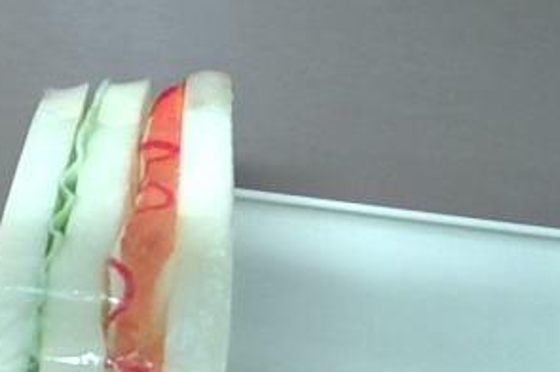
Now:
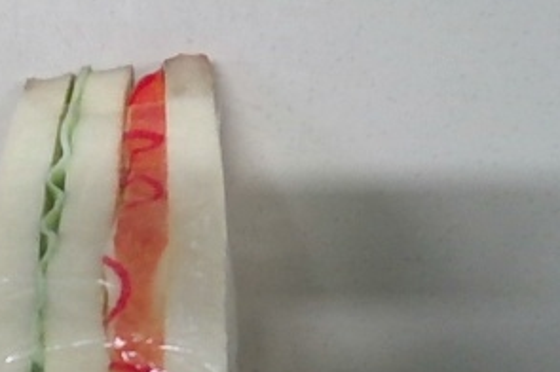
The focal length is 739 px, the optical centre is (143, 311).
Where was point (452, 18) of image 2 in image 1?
out of view
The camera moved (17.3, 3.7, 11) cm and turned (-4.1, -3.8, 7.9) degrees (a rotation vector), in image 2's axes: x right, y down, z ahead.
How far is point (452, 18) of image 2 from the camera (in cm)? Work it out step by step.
In image 1: out of view, so can't triangulate
Depth by eye ≈ 17.1 cm
